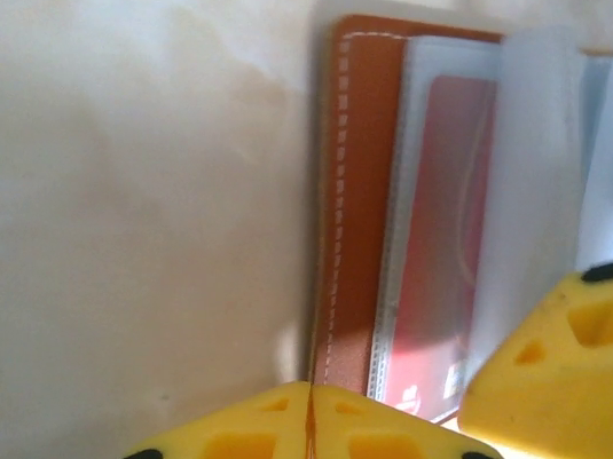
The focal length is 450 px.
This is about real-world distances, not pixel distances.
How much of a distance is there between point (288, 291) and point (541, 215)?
0.212 feet

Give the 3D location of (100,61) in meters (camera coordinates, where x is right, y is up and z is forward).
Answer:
(-0.028, 0.023, 0.062)

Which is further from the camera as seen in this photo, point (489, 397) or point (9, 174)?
point (489, 397)

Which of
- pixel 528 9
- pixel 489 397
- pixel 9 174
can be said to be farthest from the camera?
pixel 528 9

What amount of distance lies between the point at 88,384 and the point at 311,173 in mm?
53

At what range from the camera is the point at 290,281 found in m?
0.090

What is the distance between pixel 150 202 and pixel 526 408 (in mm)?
77

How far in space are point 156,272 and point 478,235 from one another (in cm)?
8.0

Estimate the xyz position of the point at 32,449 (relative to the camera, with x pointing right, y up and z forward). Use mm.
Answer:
(-44, -35, 70)

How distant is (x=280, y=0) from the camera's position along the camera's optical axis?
2.89 inches

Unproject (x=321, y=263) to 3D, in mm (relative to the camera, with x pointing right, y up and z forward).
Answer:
(3, -7, 89)

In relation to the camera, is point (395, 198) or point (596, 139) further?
point (596, 139)

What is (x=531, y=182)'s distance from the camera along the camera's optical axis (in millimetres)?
106

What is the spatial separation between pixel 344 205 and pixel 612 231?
118 millimetres

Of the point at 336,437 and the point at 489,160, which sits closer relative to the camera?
the point at 336,437

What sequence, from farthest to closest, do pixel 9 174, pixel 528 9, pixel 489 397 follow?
pixel 528 9 > pixel 489 397 > pixel 9 174

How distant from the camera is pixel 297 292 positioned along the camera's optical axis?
9.2 centimetres

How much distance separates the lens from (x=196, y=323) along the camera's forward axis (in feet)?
0.265

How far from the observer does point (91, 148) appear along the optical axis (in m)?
0.064

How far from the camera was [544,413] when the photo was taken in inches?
3.29

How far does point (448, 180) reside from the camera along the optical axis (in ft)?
0.339

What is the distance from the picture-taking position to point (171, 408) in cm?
8.3

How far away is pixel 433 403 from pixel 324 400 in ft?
0.181
